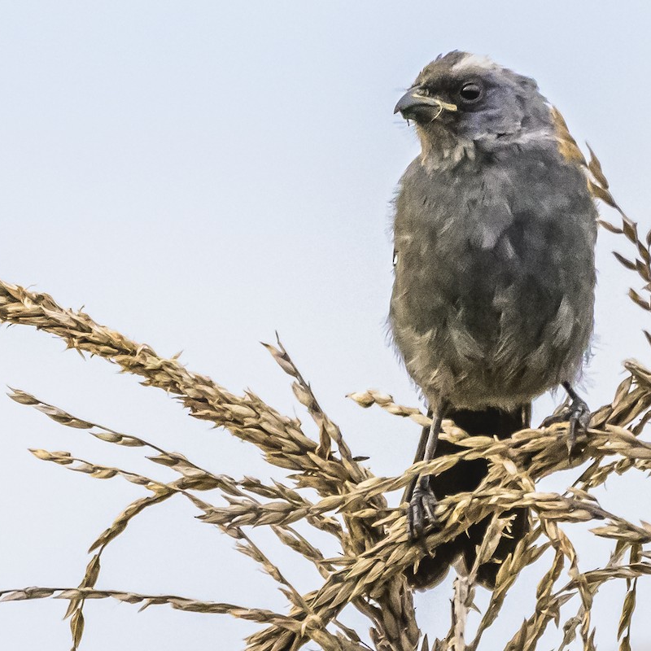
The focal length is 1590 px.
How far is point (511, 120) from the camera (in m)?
0.54
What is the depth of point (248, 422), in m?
0.41
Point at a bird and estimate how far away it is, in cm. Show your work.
Pixel: (487, 277)
Edge pixels: (478, 582), (494, 63)
Apparent size = √((494 − 478)² + (582 − 63)²) = 519 px
True size ≈ 17.5 cm
Depth = focal length × true size ÷ apparent size = 1590 × 17.5 ÷ 519 = 53.6 cm
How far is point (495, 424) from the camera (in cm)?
58.8
